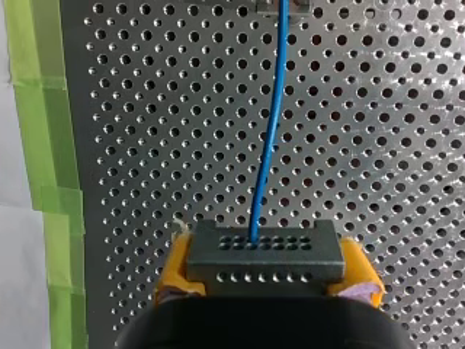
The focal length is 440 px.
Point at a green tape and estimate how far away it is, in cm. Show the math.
Location: (42, 146)
Edge pixels: (27, 176), (76, 170)
Span in the image = √((76 - 27)² + (176 - 170)²) = 49 px
Physical span ≈ 4.9 cm
Distance = focal length · physical span / span in the image = 440 · 4.9 / 49 = 44.0 cm
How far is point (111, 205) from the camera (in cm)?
41.8
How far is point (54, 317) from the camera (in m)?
0.47
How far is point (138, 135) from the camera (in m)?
0.39
